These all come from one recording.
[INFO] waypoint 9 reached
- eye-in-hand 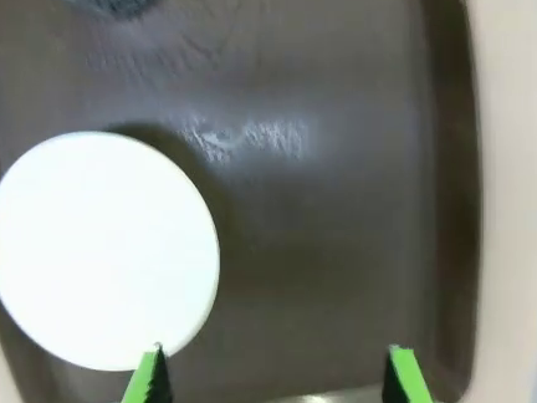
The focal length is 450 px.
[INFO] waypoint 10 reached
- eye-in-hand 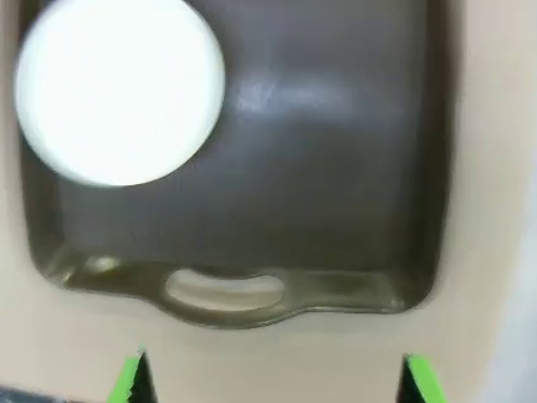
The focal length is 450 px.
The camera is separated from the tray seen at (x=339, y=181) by 0.294 m.
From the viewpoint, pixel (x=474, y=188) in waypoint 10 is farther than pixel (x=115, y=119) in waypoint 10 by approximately 0.048 m.
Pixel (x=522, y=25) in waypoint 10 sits 0.258 m from the camera.
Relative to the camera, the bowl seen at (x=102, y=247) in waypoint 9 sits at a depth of 0.195 m.
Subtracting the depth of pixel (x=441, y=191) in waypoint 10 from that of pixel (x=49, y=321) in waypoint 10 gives 0.065 m.
